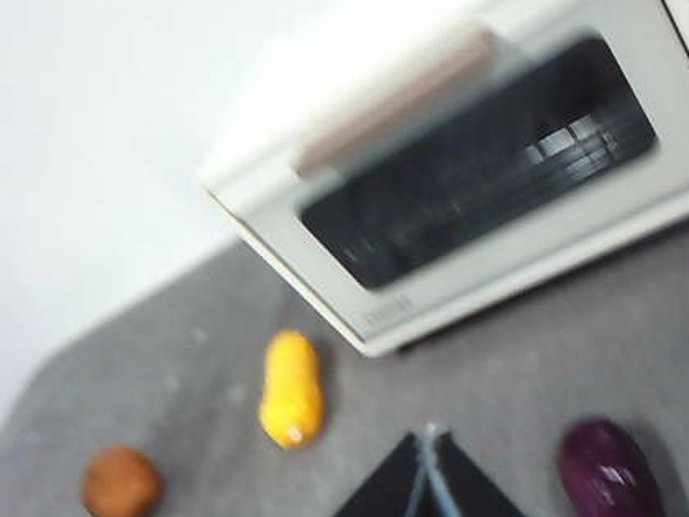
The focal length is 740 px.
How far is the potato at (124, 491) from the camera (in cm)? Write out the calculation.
Real span ~ 6.9 cm
Edge pixels: (92, 459), (148, 515)
Span in pixels = sqrt((148 - 92)**2 + (515 - 459)**2) = 79 px
Depth = focal length * real span / span in pixels = 740 * 6.9 / 79 = 64.6 cm
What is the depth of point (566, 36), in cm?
38.9
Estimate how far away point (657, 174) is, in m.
0.442
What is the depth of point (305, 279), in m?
0.517
